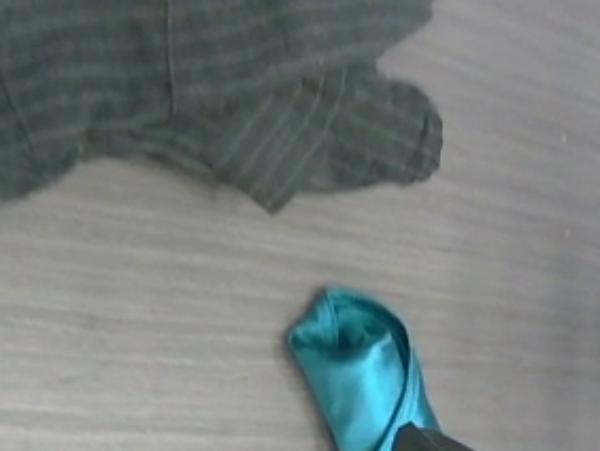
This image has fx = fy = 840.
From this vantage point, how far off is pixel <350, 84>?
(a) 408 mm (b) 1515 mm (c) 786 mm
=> a
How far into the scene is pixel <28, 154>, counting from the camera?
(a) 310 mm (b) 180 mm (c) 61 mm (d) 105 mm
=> a
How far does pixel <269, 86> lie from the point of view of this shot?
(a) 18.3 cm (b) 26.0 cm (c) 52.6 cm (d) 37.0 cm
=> d
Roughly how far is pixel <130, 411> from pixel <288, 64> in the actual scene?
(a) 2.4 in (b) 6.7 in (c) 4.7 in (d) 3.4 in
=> b
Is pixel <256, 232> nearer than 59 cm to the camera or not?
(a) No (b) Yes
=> b
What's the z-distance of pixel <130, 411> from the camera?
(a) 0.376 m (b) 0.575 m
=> a
